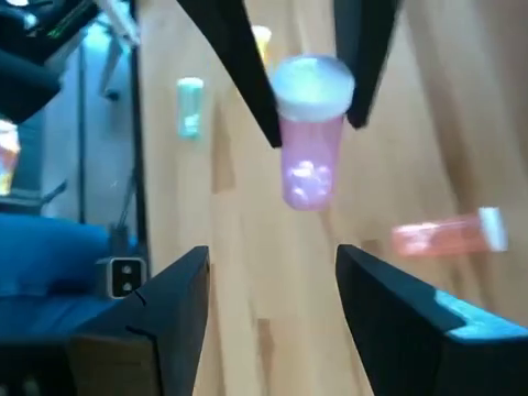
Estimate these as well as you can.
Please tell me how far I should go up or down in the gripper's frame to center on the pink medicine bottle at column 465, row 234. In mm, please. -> Down: 49 mm
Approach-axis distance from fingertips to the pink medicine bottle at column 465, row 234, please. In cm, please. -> 11.7 cm
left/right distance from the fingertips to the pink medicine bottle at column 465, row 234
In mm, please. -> Right: 136 mm
